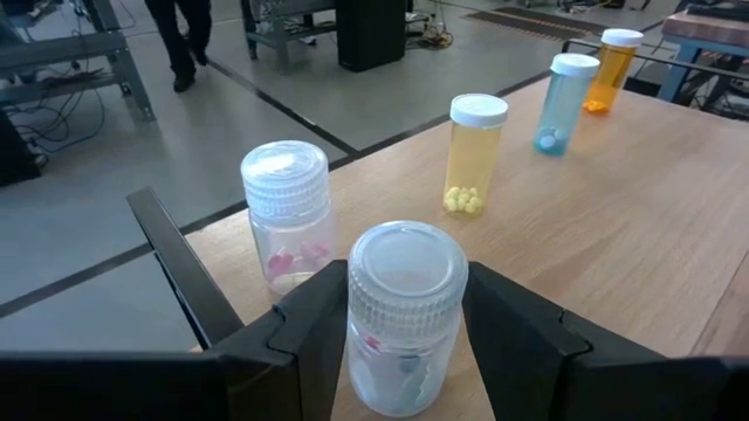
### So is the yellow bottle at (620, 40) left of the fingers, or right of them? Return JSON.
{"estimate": "right"}

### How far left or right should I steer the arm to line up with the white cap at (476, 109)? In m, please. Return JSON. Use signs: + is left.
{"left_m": -0.036}

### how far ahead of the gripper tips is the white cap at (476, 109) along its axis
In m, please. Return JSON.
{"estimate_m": 0.087}

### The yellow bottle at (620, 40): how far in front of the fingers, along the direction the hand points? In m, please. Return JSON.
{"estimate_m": 0.211}

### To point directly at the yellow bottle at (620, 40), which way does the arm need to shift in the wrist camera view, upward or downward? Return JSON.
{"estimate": "up"}

